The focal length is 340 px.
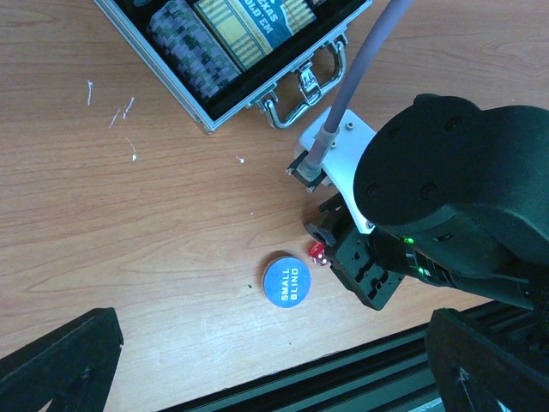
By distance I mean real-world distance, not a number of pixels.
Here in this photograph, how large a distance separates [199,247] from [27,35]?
0.21 m

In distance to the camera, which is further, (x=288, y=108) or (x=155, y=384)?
(x=288, y=108)

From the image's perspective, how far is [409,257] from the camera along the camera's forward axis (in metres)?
0.20

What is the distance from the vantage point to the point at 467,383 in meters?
0.08

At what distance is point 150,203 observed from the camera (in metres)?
0.28

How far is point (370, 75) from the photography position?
0.36m

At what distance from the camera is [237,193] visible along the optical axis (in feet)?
1.01

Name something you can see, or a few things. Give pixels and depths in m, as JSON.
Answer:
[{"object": "blue-yellow card box", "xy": [250, 26], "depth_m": 0.283}]

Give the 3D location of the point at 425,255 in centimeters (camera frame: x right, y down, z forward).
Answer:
(6.6, 2.0, 14.3)

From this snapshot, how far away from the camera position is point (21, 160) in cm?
24.8

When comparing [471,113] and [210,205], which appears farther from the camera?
[210,205]

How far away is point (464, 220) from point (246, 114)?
0.23 metres

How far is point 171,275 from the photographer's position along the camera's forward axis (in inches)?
11.27

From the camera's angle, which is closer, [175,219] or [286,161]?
[175,219]

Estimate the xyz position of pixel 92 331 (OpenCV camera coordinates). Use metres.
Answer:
(-0.044, 0.030, 0.081)

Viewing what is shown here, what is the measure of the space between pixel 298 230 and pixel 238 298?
8.5 centimetres

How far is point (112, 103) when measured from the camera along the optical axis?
0.27 meters
